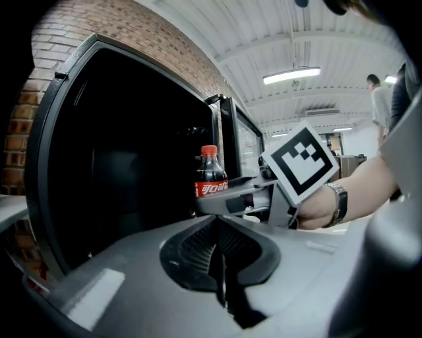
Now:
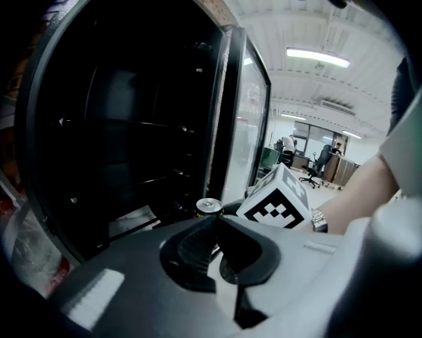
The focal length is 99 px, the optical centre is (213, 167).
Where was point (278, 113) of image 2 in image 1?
[269, 135]
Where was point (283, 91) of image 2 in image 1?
[268, 115]
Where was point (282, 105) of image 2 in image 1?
[271, 128]
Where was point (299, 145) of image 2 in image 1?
hidden
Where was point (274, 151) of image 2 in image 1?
hidden
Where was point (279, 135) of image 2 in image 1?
hidden
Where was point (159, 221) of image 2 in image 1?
hidden
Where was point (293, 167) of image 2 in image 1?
hidden
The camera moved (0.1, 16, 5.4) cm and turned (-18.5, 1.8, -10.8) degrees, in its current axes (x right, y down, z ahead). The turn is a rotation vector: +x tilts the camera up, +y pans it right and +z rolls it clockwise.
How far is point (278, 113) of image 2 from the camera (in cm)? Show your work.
Same point in image 1: (269, 135)
Lens distortion: too large to triangulate
Estimated depth ≈ 405.1 cm
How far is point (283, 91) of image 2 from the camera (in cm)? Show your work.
Same point in image 1: (268, 115)
Lens distortion: too large to triangulate
Estimated depth ≈ 257.2 cm
